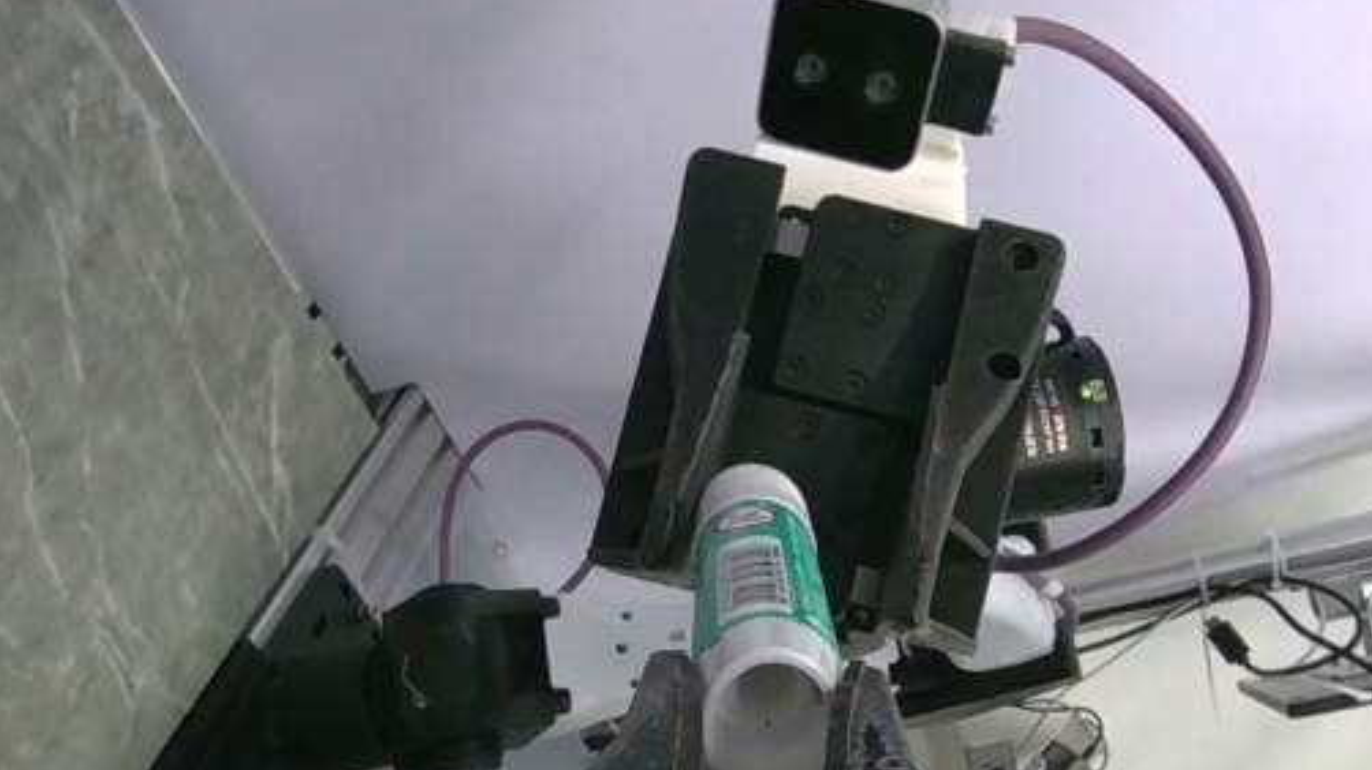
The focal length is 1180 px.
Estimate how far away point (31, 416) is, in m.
0.497
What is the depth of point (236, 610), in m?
0.590
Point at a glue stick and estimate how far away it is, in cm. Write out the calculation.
Pixel: (766, 651)
Endpoints: (692, 637), (834, 637)
Apparent size = 834 − 692 = 142 px
Real size ≈ 1.7 cm
Depth = focal length × real size ÷ apparent size = 1180 × 1.7 ÷ 142 = 14.1 cm
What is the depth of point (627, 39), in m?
0.678
